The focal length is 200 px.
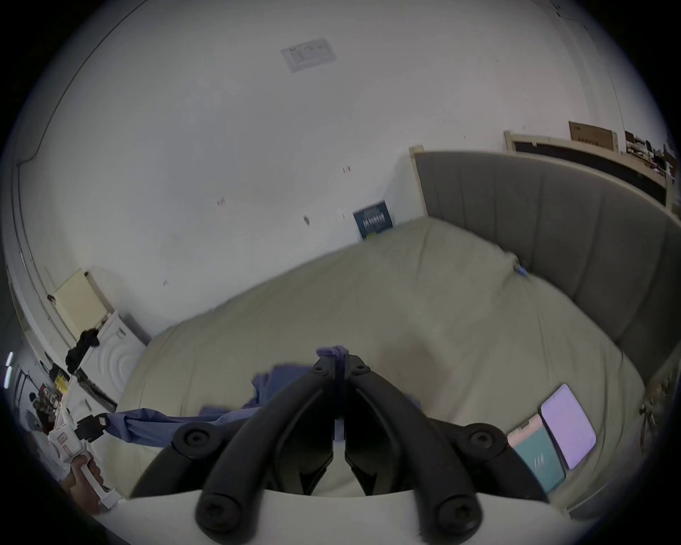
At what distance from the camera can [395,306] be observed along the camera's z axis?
0.52 meters

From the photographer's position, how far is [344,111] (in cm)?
72.6

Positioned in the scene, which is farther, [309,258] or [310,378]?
[309,258]

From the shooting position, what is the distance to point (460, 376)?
304mm

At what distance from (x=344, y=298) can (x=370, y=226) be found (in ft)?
1.70

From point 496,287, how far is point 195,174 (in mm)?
1238

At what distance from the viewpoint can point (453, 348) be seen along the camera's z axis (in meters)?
0.35

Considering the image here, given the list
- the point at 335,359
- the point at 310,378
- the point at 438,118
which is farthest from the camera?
the point at 438,118

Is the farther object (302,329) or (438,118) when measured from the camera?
(438,118)

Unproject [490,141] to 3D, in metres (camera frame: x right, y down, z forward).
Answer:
(0.933, -0.820, 0.849)

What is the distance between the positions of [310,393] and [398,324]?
0.43 meters

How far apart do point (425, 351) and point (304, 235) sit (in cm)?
78.5

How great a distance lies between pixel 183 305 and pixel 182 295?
0.09 meters

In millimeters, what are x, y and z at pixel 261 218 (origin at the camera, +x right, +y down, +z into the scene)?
(-381, -265, 903)

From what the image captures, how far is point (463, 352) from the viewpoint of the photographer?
1.105ft

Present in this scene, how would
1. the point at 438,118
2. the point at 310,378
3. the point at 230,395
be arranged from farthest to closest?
1. the point at 438,118
2. the point at 230,395
3. the point at 310,378

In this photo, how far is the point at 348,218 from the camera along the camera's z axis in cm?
98.2

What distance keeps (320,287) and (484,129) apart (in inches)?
52.30

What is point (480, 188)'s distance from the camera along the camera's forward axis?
0.48 meters

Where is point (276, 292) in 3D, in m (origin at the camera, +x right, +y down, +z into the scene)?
(-0.277, 0.086, 0.836)

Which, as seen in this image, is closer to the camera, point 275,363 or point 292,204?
point 275,363

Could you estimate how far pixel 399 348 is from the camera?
41.3cm

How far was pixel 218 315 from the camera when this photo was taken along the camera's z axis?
880 millimetres
